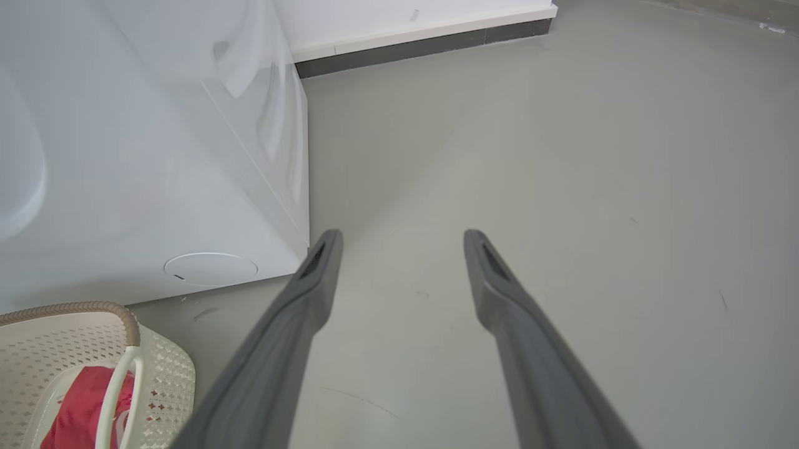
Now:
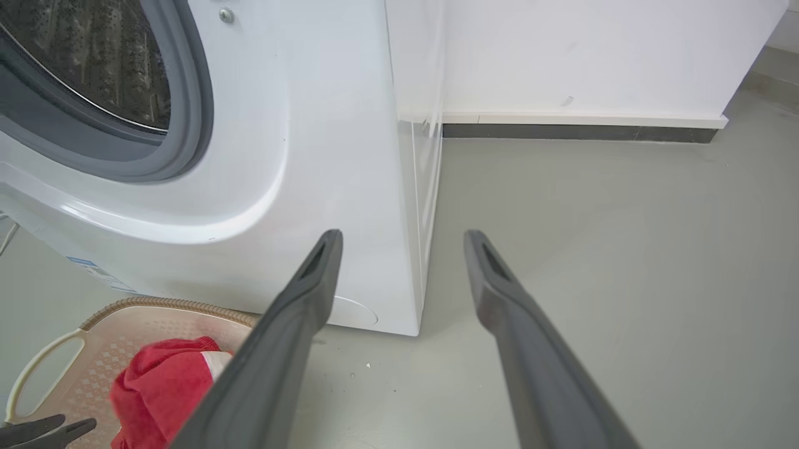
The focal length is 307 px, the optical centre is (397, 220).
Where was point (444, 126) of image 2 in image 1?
[299, 65]
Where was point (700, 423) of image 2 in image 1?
[559, 267]
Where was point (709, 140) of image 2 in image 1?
[547, 30]
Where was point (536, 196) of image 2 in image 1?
[403, 115]
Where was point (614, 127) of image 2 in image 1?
[463, 34]
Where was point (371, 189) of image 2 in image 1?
[138, 112]
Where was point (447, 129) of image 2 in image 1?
[304, 67]
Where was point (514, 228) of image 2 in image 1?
[386, 150]
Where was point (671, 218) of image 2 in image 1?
[520, 107]
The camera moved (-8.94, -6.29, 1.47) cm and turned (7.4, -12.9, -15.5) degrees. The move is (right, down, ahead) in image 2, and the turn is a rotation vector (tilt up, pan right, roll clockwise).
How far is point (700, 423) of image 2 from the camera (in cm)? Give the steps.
Same point in image 1: (559, 267)
Lens distortion: too large to triangulate
Depth by eye: about 37.5 cm
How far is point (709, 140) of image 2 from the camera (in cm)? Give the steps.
Same point in image 1: (547, 30)
Lens distortion: too large to triangulate
Depth by eye: about 73.3 cm
